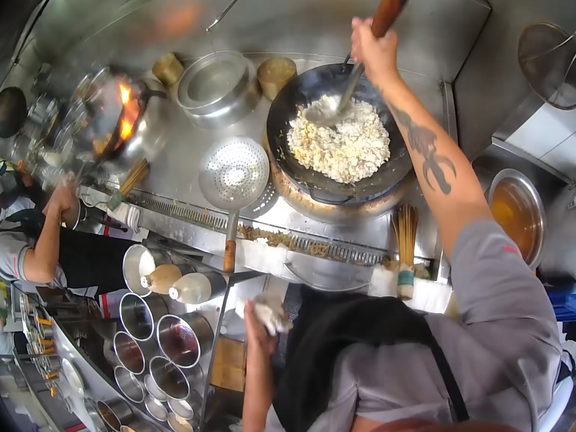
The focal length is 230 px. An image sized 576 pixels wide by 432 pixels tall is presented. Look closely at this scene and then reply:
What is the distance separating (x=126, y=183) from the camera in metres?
0.854

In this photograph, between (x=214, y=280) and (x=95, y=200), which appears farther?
(x=95, y=200)

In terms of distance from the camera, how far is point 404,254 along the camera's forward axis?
0.609m

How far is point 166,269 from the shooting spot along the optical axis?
58.8 centimetres

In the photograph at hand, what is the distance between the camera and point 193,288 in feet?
1.834

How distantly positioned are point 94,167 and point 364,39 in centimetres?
115.3

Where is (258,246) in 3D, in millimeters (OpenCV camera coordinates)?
(-91, 95, 713)

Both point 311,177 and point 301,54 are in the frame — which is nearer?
point 311,177

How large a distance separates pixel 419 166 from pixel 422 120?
0.229ft

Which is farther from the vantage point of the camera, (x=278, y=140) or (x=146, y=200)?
(x=146, y=200)

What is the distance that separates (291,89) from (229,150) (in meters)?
0.298

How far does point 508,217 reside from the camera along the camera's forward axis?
55.1cm

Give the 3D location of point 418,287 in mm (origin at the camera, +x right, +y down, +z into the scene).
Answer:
(382, 215, 587)

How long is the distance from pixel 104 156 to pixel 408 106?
3.809ft

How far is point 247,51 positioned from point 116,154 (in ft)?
2.533

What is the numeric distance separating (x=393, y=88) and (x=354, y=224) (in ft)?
1.684

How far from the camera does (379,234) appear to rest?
74.1 cm

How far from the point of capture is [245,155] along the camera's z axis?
785 millimetres

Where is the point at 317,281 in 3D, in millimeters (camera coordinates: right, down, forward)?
(85, 191, 658)

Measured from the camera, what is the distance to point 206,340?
66.9cm

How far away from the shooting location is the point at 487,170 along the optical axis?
22.58 inches
